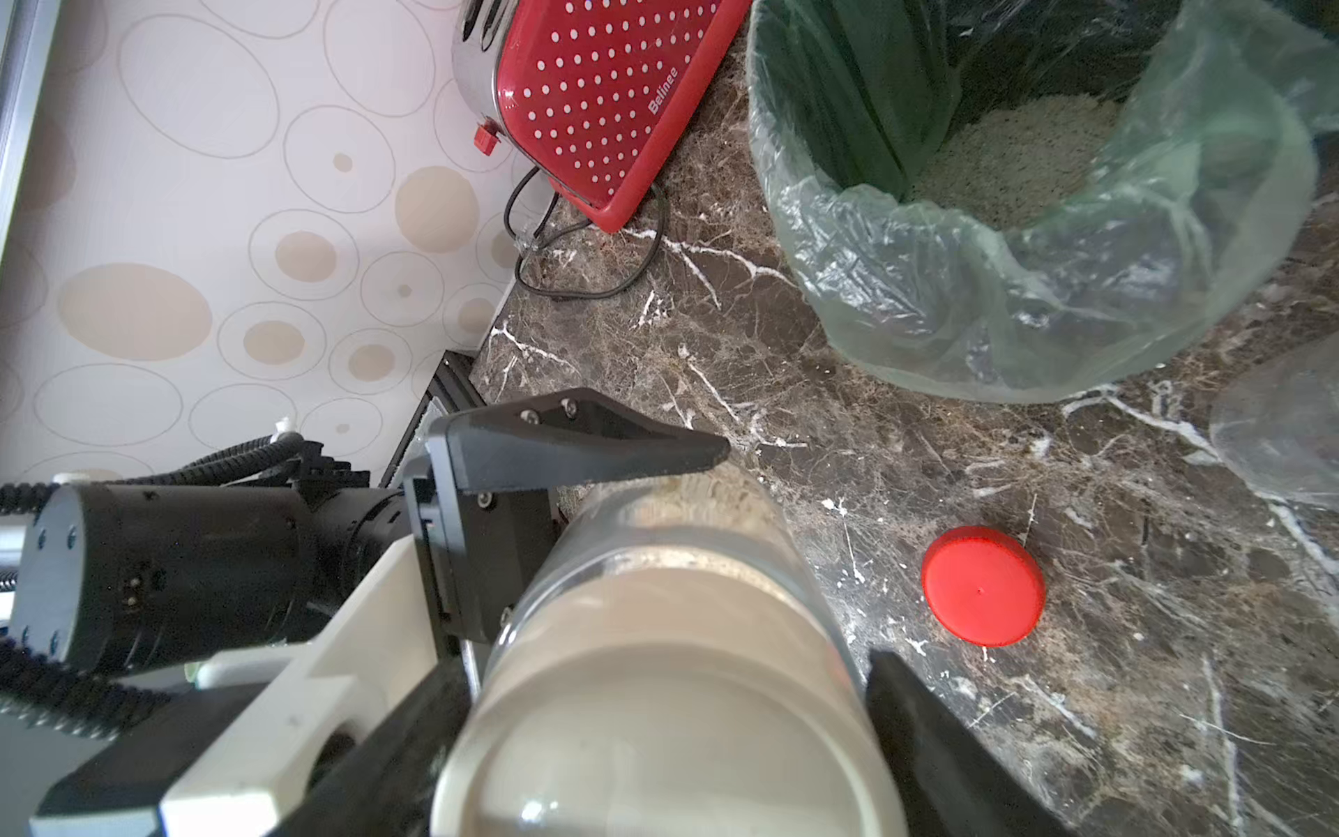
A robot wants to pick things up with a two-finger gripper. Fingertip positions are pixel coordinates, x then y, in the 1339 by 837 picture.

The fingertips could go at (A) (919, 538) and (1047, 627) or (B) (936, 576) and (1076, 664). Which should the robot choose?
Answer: A

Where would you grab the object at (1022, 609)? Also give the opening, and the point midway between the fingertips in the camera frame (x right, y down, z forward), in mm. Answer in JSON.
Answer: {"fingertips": [[909, 571], [1064, 591]], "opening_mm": 89, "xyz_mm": [216, 106, 323]}

